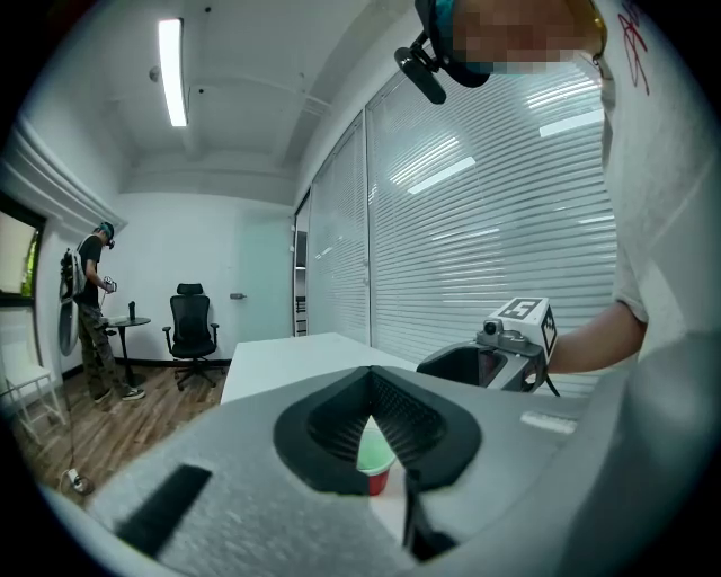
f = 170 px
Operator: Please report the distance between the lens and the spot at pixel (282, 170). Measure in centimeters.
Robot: Roughly 262.2 cm.
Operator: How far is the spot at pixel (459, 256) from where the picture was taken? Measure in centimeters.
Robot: Roughly 51.6 cm.
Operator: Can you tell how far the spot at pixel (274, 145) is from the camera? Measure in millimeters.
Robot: Roughly 2198 mm.
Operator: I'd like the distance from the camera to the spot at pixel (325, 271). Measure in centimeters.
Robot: Roughly 137.1 cm.
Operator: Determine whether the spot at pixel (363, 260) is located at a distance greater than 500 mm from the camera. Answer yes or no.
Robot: Yes.
